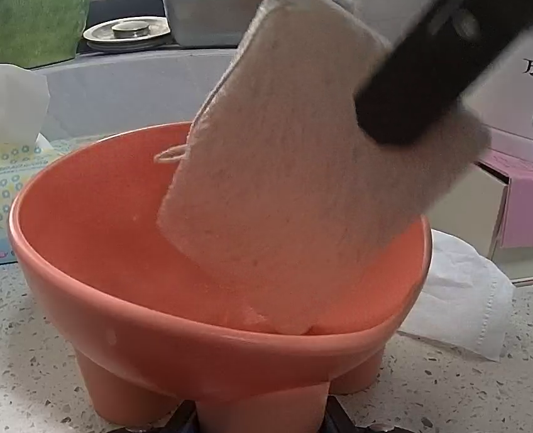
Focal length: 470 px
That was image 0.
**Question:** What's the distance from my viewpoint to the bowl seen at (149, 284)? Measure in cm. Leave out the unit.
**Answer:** 18.6

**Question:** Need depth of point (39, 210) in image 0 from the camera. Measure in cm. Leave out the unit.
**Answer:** 13.4

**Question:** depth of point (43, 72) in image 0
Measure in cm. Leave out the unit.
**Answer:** 31.3

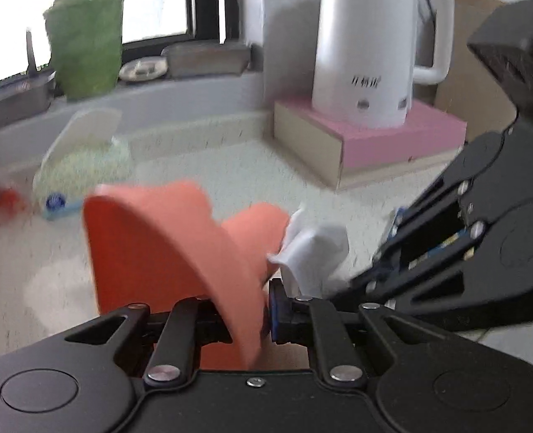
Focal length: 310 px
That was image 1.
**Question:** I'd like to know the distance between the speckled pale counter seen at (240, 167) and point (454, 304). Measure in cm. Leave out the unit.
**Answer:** 35.6

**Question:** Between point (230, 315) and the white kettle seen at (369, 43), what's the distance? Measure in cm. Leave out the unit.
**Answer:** 35.2

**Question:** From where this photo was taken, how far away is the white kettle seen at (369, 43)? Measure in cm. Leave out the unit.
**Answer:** 31.5

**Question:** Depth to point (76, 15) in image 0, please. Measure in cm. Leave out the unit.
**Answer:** 33.8

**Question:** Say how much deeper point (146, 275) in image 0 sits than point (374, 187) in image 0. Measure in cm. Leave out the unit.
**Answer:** 7.1

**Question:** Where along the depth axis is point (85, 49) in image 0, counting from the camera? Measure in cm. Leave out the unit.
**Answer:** 37.0

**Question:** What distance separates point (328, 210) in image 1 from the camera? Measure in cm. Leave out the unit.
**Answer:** 34.4

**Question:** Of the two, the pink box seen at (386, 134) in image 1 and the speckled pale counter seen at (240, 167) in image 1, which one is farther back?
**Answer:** speckled pale counter

